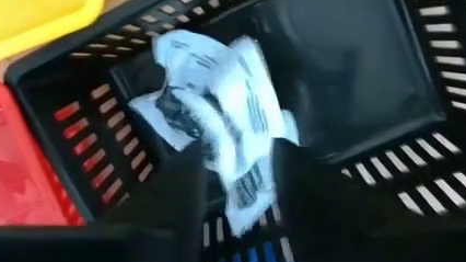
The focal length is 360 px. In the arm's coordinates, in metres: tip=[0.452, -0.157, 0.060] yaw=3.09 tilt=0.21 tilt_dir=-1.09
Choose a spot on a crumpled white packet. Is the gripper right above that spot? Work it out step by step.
Crumpled white packet: pixel (218, 106)
Where the gripper would land: (238, 126)
Gap right in the picture ≈ -0.007 m
Gap up in the picture ≈ 0.008 m
Picture right, in the arm's axes = (cos(yaw), sin(yaw)) = (cos(3.09), sin(3.09)) = (-0.999, 0.052)
Picture up, in the arm's axes = (-sin(yaw), cos(yaw)) = (-0.052, -0.999)
Move = gap right · picture right + gap up · picture up = -0.007 · (-0.999, 0.052) + 0.008 · (-0.052, -0.999) = (0.007, -0.008) m
Target = tip + move = (0.452, -0.157) + (0.007, -0.008) = (0.459, -0.165) m
Length of the move = √(0.007² + (-0.008)²) = 0.011 m
Lined up (within 0.02 m)? 0.011 < 0.02, so yes
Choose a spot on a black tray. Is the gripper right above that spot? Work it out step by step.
Black tray: pixel (420, 57)
Where the gripper would land: (238, 126)
Gap right in the picture ≈ 0.076 m
Gap up in the picture ≈ 0.027 m
Picture right, in the arm's axes = (cos(yaw), sin(yaw)) = (cos(3.09), sin(3.09)) = (-0.999, 0.052)
Picture up, in the arm's axes = (-sin(yaw), cos(yaw)) = (-0.052, -0.999)
Move = gap right · picture right + gap up · picture up = 0.076 · (-0.999, 0.052) + 0.027 · (-0.052, -0.999) = (-0.077, -0.023) m
Target = tip + move = (0.452, -0.157) + (-0.077, -0.023) = (0.375, -0.180) m
Length of the move = √((-0.077)² + (-0.023)²) = 0.080 m
Lined up (within 0.02 m)? 0.080 ≥ 0.02, so no
